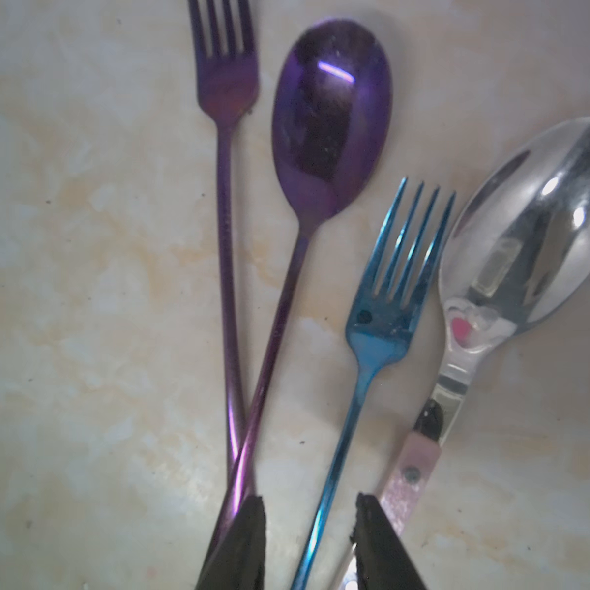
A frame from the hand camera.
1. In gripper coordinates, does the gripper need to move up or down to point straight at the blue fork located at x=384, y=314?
up
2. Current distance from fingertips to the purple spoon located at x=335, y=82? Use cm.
12 centimetres
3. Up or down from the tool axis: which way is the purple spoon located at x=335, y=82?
up
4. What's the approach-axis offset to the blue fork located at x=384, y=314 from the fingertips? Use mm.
39 millimetres
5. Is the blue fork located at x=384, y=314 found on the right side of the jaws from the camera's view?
yes
